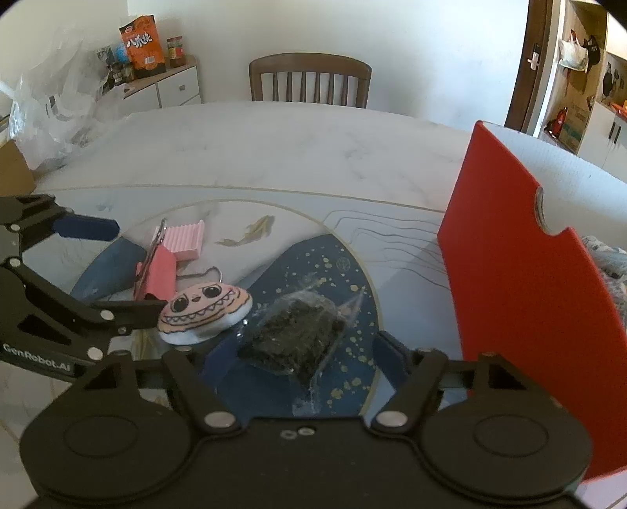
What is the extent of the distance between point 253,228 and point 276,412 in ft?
0.492

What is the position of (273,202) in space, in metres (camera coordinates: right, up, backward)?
(-0.032, 0.060, -0.265)

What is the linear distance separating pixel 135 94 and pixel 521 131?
124.22 inches

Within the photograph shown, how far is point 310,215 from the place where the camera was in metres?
0.252

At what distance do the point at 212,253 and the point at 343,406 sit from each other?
0.148 metres

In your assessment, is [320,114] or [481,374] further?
[320,114]

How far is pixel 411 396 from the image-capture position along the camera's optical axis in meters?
0.066

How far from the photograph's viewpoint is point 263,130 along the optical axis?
384mm

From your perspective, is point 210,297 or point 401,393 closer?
point 401,393

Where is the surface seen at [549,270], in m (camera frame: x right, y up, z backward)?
(0.100, -0.001, -0.090)

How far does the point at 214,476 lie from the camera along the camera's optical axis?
1.51 inches

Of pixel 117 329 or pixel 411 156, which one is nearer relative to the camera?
pixel 117 329

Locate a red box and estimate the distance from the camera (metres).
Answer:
[521, 282], 0.110 metres

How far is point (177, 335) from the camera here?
126mm

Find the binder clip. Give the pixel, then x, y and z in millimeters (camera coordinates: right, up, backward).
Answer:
[157,274], at (-102, -5, -179)

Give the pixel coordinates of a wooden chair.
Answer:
(309, 63)

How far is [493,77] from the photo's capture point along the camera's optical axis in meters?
0.781

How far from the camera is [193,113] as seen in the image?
1.500ft

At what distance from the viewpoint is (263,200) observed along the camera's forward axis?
0.878 feet

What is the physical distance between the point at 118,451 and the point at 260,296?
0.513 feet
